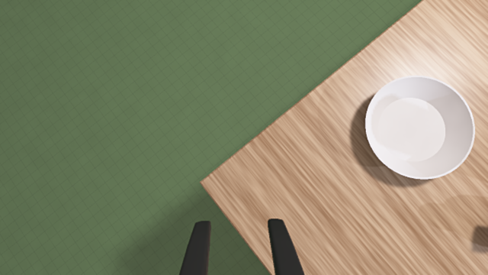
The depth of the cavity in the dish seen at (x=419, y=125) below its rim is 2.3 centimeters.
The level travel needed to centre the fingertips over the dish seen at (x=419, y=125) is 22.9 centimeters.
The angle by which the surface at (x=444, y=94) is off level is 47 deg.
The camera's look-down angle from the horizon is 80 deg.
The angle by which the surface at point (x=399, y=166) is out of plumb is 44 deg.
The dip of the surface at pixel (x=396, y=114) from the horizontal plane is 0 deg.
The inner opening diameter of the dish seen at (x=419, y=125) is 13.0 centimeters.
